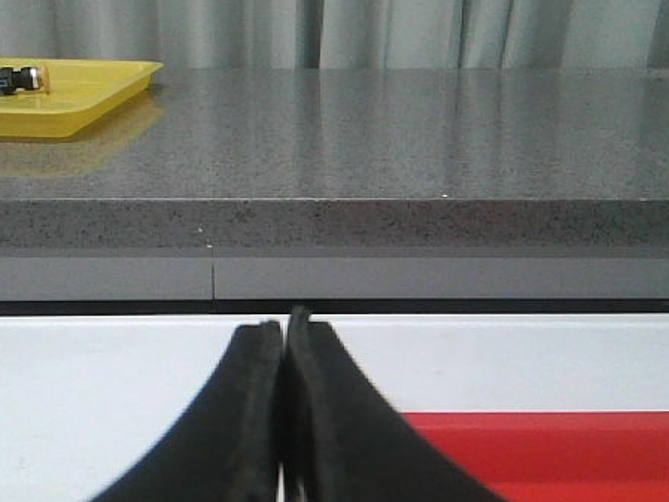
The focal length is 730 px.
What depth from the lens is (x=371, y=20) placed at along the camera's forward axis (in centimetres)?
110.6

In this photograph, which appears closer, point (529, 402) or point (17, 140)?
point (529, 402)

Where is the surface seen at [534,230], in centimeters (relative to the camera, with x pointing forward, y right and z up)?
(55.8, 14.8, 1.6)

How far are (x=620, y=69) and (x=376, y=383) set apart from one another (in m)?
0.824

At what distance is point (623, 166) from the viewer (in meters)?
0.630

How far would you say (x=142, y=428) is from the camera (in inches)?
17.29

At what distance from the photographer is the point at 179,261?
55.9 centimetres

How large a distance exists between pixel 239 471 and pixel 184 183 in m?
0.507

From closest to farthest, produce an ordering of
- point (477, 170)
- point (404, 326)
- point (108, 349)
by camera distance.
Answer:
point (108, 349) → point (404, 326) → point (477, 170)

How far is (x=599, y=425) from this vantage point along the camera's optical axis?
0.411 m

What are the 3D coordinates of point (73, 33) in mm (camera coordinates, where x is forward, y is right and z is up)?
(1088, -402, 335)

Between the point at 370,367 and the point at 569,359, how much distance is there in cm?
14.0

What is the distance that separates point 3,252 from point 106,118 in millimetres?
273

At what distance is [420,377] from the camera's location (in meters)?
0.503

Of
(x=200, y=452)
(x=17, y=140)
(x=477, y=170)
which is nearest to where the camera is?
(x=200, y=452)

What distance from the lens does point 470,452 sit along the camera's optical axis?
0.403 metres

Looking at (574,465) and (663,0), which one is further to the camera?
(663,0)

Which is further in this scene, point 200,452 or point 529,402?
point 529,402

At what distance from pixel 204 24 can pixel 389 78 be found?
28.4cm

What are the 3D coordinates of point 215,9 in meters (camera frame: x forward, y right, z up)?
(1.054, -0.176, 0.357)

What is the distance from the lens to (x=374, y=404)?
3.67 inches

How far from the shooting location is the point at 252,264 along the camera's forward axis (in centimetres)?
56.4

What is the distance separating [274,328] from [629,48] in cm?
116.9
